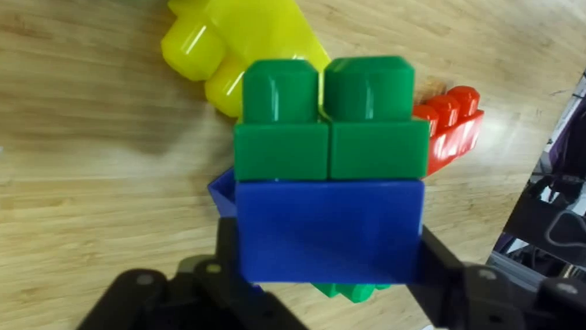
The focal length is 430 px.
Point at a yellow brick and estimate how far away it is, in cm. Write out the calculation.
Location: (260, 21)
Endpoints: (178, 72), (294, 1)
Size in pixels = sqrt((294 - 178)^2 + (72 - 1)^2) = 136 px
Real size ≈ 6.2 cm
Depth = focal length * real size / size in pixels = 430 * 6.2 / 136 = 19.6 cm
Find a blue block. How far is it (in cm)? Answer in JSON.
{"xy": [329, 231], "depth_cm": 14.9}
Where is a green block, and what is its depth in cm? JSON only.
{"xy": [376, 149], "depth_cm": 14.2}
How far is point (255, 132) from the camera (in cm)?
14.3
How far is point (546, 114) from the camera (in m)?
0.59
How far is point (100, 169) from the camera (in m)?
0.20
